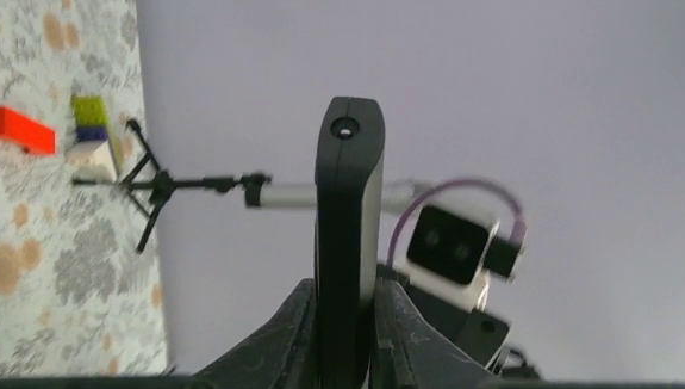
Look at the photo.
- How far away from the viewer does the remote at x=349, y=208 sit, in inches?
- It's 3.9 in away.
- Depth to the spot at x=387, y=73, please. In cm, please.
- 83.5 cm or so.
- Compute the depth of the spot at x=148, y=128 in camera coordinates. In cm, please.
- Approximately 84.0 cm.
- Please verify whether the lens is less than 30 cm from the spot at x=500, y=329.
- Yes
